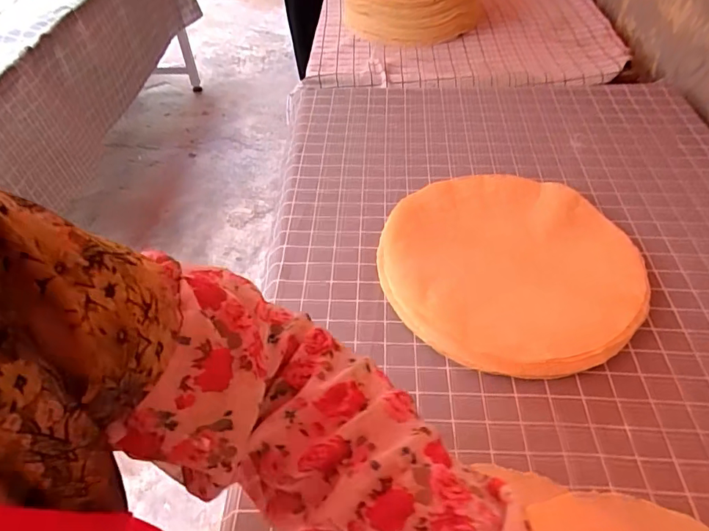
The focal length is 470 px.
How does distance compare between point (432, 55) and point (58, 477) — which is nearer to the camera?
point (58, 477)

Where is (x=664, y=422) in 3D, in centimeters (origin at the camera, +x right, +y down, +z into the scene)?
(35.8, 18.2, 54.1)

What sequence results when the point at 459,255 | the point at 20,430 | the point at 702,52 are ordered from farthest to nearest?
the point at 702,52, the point at 459,255, the point at 20,430

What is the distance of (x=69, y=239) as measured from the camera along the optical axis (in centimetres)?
19.7

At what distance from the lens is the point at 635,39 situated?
1.264 m

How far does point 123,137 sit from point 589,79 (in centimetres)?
202.7

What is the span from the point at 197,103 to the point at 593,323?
2269mm

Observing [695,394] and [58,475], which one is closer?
[58,475]

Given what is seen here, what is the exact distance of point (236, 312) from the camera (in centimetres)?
24.2

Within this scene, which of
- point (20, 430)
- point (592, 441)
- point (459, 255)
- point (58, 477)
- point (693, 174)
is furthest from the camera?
point (693, 174)

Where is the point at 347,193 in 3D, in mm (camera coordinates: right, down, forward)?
(-12, -123, 805)

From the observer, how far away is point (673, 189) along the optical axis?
0.812 metres

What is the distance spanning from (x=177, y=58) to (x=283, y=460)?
8.355ft

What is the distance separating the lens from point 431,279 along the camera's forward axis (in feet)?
2.144

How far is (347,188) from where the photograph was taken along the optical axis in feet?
2.683

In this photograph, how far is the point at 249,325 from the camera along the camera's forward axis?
0.241m

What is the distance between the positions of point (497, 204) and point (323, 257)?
0.967ft

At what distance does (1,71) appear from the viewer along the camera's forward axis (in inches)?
51.11

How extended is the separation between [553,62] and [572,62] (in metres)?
0.045

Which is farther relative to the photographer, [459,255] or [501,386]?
[459,255]

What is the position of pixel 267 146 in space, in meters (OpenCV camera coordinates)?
(-0.376, -0.516, 2.031)

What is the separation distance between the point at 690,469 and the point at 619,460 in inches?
2.90

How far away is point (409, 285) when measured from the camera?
25.56 inches
